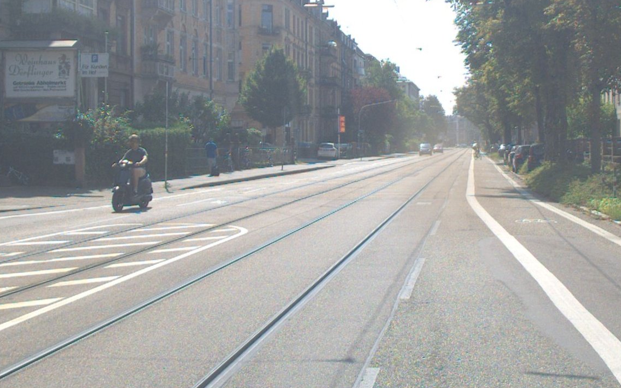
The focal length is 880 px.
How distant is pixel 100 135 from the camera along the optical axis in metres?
30.5

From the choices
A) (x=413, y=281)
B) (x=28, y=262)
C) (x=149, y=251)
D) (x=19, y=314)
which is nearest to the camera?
(x=19, y=314)

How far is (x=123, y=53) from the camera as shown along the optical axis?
48.5m

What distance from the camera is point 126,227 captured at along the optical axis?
660 inches

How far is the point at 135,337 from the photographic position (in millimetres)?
7180

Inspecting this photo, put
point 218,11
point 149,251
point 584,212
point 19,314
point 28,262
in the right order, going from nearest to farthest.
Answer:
point 19,314
point 28,262
point 149,251
point 584,212
point 218,11

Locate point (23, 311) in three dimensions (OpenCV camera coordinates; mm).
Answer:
(-2705, 1051, 8539)

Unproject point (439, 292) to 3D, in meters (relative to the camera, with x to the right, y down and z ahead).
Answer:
(1.33, 0.97, 9.17)

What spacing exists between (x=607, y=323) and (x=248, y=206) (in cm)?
1525

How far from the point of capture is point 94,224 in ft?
55.6

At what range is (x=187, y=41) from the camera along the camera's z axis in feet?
193

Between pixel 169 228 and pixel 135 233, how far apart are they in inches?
39.0

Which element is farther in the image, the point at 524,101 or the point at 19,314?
the point at 524,101

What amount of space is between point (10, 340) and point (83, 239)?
25.1 ft

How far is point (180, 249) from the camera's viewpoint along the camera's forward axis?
13.1m

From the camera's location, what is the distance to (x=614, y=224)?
16.4 meters

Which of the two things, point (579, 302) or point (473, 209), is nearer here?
point (579, 302)

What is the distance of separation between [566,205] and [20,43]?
80.7ft

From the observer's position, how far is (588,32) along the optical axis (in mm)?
22526

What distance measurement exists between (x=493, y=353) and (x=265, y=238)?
831cm

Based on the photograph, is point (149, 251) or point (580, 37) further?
point (580, 37)

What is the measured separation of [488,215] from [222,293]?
33.2ft

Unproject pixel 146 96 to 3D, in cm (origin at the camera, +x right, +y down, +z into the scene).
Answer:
(-935, -532, 5071)
